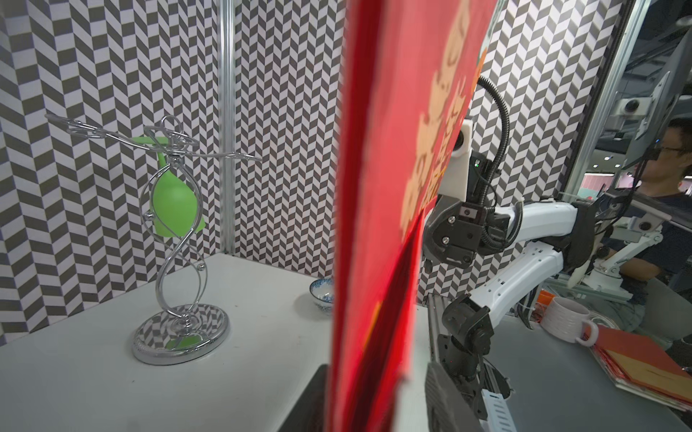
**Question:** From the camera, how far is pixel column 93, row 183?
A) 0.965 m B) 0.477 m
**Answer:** B) 0.477 m

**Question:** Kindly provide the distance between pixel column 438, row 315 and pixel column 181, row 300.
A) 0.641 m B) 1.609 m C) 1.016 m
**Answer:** A) 0.641 m

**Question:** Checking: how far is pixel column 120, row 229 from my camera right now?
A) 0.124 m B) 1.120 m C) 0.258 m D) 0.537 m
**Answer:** D) 0.537 m

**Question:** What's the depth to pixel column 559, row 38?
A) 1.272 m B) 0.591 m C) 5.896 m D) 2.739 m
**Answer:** B) 0.591 m

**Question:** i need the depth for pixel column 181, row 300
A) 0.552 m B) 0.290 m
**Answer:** A) 0.552 m

